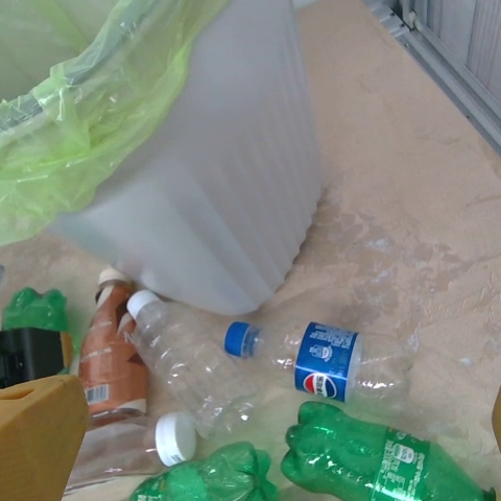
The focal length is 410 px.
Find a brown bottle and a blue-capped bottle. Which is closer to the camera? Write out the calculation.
Brown bottle: at (112, 370), depth ≈ 36.0 cm
Blue-capped bottle: at (353, 367), depth ≈ 31.2 cm
Comparison: 31.2 < 36.0
Closer: blue-capped bottle
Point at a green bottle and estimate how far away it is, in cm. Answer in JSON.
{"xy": [341, 456], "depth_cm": 28.8}
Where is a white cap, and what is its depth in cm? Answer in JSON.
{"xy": [174, 430], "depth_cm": 32.9}
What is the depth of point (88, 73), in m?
0.14
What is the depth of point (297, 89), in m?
0.29
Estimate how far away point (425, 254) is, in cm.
39.5
